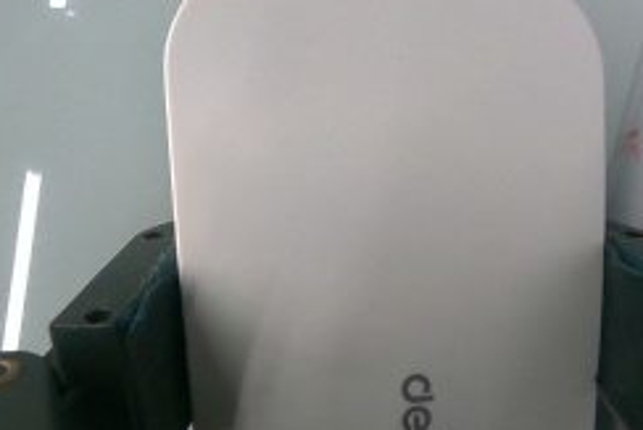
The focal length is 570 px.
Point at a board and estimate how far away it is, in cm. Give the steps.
Location: (388, 101)
Edge pixels: (185, 295), (599, 295)
Size in pixels = 599 - 185 = 414 px
True size ≈ 6.6 cm
Distance from the camera = focal length × true size / size in pixels = 570 × 6.6 / 414 = 9.1 cm
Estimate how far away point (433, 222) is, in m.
0.089
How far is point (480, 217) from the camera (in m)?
0.089
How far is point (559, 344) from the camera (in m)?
0.094
